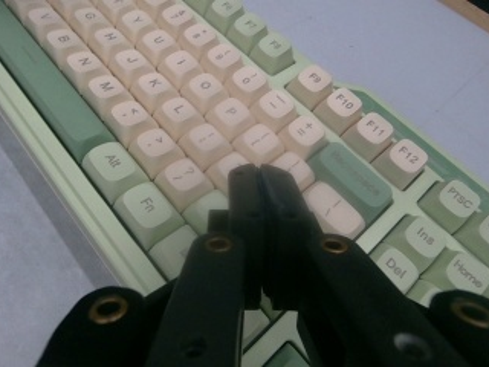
<question>need width of the key at pixel x=144, y=208</question>
<answer>1.8 centimeters</answer>
